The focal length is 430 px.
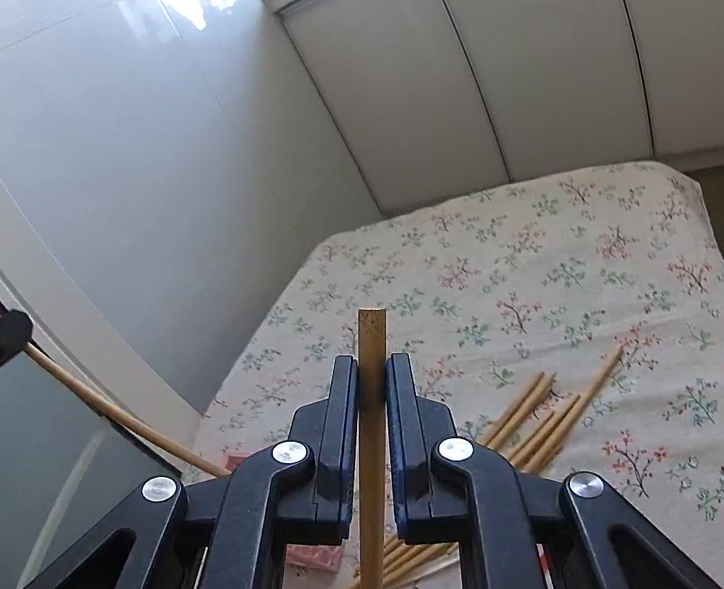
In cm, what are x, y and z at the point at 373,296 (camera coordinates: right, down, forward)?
(1.5, 0.2, 56.9)

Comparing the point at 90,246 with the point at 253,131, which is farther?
the point at 253,131

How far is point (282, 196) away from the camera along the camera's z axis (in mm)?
882

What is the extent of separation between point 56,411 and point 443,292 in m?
0.47

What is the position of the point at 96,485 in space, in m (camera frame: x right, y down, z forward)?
(-0.291, 0.216, 0.366)

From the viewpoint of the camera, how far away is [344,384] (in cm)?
10.5

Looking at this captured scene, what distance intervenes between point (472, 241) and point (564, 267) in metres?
0.14

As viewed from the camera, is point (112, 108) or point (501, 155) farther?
point (501, 155)

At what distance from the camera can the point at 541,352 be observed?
0.39m

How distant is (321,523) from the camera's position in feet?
0.21

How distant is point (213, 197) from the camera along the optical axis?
0.72 meters

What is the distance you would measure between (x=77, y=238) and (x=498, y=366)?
0.56 meters

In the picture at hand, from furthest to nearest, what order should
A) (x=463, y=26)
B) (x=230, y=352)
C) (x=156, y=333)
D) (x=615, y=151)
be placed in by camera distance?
(x=615, y=151)
(x=463, y=26)
(x=230, y=352)
(x=156, y=333)

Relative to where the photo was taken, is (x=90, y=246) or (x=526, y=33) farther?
(x=526, y=33)

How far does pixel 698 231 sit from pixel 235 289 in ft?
2.38

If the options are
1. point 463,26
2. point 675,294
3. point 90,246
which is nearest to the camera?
point 675,294

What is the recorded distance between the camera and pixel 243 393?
0.52 m

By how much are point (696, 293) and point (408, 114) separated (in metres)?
0.84

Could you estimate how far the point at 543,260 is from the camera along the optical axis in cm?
46.5

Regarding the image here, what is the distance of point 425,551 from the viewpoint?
28.9cm

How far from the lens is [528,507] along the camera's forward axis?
6.3 cm

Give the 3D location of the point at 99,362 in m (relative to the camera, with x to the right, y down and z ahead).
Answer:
(-0.283, 0.079, 0.391)

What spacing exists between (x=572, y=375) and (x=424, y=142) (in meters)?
0.84
